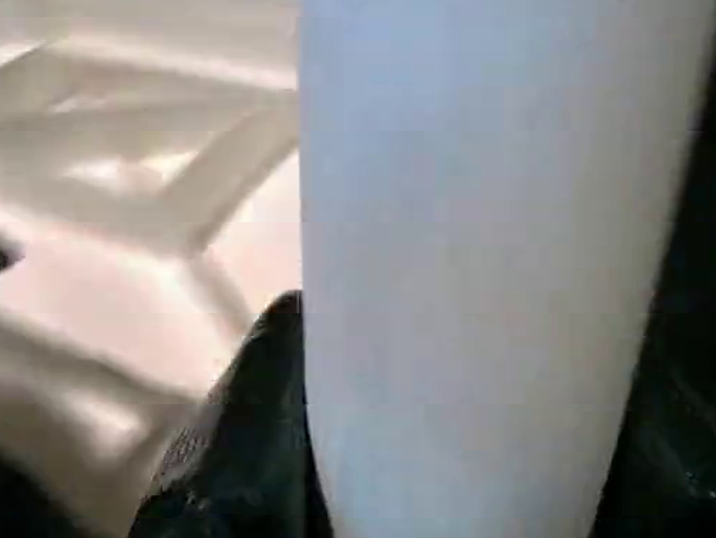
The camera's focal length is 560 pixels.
Looking through the camera, point column 450, row 496 is about 6cm away.
Looking through the camera, the leg @ column 488, row 209 is about 5cm away.
Looking through the camera, point column 558, row 33 is about 4cm away.
Looking through the camera, point column 387, row 473 is about 6cm away.
